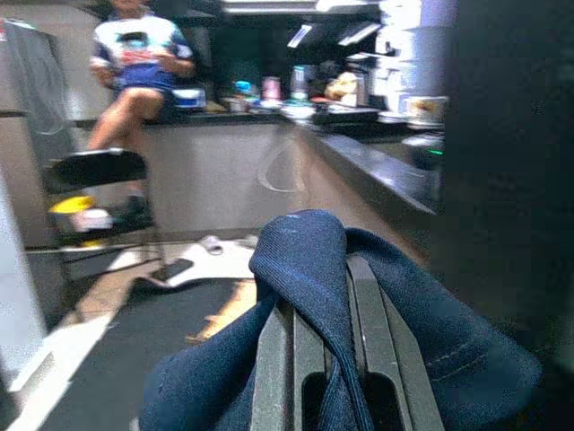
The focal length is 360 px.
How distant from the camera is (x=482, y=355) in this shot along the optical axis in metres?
0.098

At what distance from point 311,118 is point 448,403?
980mm

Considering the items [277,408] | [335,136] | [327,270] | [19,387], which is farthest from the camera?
[19,387]

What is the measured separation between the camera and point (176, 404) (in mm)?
100

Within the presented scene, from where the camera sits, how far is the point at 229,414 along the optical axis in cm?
9.5

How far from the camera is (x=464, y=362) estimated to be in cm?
9.7

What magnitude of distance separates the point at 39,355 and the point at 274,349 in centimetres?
150.2

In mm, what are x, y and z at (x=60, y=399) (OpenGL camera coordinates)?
(-729, -610, -1180)

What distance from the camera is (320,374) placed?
66 millimetres

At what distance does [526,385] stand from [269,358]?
0.243ft

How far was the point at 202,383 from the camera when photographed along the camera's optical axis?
98 mm

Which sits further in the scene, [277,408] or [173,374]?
[173,374]

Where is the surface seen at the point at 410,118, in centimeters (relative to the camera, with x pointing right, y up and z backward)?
(38.6, 28.6, -113.0)

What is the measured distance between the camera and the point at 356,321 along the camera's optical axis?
3.06 inches

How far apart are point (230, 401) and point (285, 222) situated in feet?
0.162

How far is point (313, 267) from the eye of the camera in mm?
85

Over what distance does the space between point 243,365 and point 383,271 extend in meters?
0.048

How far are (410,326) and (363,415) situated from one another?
0.134 ft

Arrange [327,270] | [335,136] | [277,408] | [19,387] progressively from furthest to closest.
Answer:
[19,387], [335,136], [327,270], [277,408]

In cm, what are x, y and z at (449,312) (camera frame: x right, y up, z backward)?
(4.5, -2.8, -10.1)

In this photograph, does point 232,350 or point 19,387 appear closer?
point 232,350

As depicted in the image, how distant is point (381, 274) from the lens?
0.351ft

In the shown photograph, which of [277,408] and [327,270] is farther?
[327,270]
